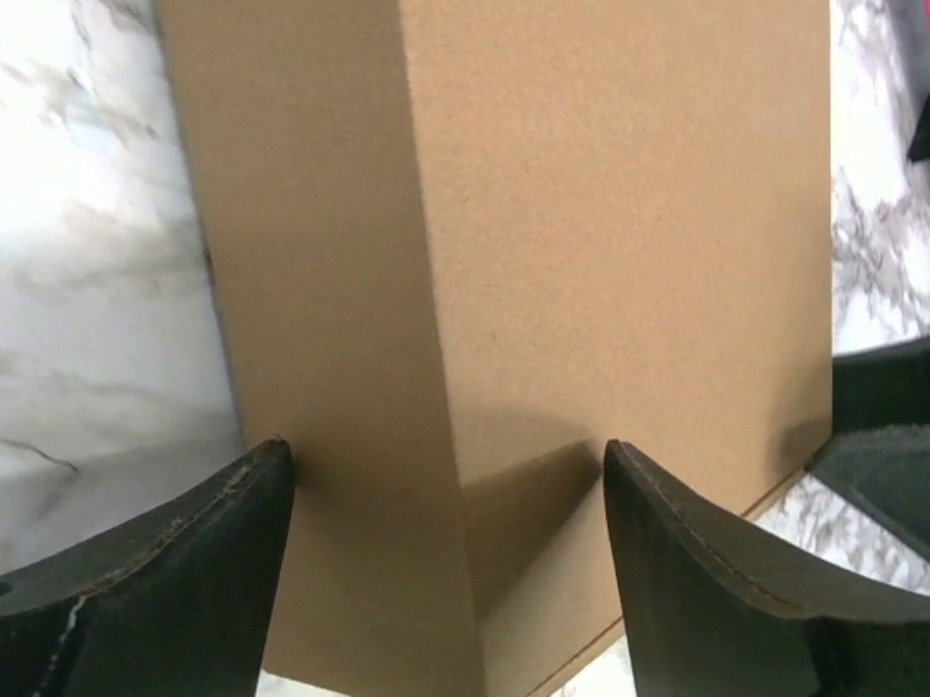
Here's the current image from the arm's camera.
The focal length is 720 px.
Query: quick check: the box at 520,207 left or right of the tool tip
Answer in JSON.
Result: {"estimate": "right"}
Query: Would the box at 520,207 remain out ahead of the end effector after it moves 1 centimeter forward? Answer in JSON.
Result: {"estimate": true}
